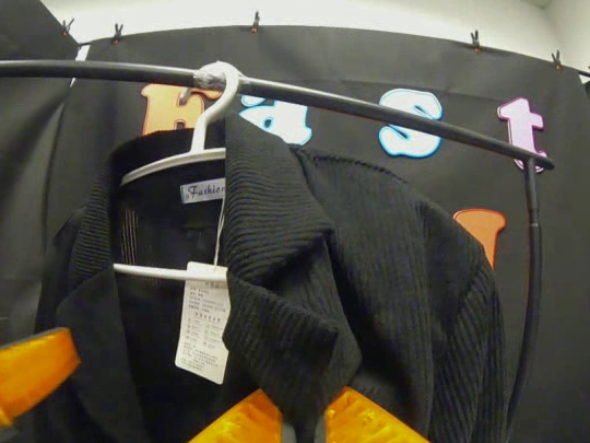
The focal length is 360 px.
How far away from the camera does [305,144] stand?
1.000 m

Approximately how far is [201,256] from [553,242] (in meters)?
1.030

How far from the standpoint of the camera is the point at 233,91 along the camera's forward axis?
267mm

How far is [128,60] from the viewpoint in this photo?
1.102 meters

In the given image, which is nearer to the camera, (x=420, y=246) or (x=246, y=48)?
(x=420, y=246)

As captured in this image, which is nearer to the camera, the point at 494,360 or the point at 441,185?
the point at 494,360

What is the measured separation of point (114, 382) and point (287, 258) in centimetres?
20.6

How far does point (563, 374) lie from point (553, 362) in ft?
0.257

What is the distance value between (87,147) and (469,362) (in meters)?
1.231

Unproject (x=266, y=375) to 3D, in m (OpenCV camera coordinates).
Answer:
(-0.011, 0.065, 0.119)

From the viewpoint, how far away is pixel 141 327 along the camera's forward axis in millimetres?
255

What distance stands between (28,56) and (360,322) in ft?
4.311

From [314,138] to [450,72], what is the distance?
54.4 cm

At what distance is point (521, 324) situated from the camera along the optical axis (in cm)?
80.5

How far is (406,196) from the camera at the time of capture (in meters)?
0.197

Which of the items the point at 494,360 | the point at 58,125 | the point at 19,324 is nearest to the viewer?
the point at 494,360

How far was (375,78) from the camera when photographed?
1.010 meters

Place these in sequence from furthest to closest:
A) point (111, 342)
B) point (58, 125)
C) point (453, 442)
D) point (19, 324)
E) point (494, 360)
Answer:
point (58, 125) > point (19, 324) > point (111, 342) > point (494, 360) > point (453, 442)

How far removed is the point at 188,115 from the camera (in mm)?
1042

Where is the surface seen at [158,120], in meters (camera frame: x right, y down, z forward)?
(-0.449, -0.373, 1.046)

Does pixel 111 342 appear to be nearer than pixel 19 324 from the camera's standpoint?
Yes

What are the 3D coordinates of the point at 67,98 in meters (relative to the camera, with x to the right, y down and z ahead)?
(-0.852, -0.508, 1.025)

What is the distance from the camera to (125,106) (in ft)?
3.441
